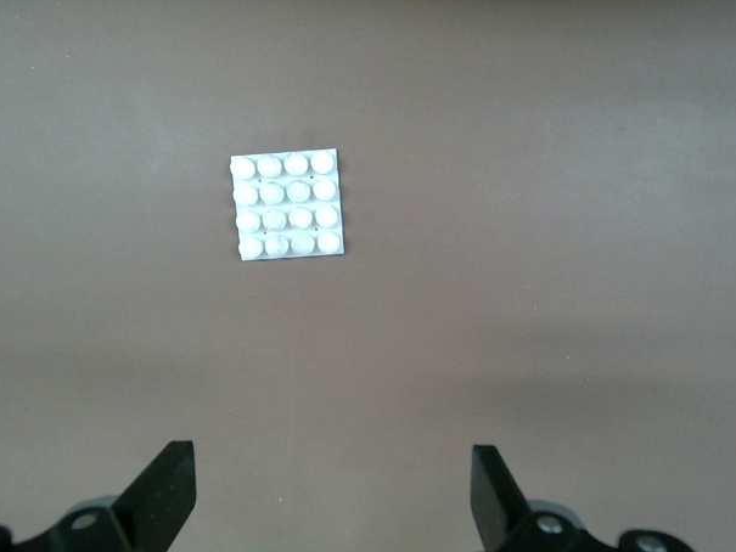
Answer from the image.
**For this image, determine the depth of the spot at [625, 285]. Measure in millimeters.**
About 592 millimeters.

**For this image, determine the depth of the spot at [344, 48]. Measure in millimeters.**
About 557 millimeters.

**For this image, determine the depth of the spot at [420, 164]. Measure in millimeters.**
About 575 millimeters.

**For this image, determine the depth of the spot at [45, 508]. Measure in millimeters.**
About 641 millimeters.

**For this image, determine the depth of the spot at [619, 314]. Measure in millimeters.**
About 597 millimeters.

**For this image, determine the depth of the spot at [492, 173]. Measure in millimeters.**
About 575 millimeters.

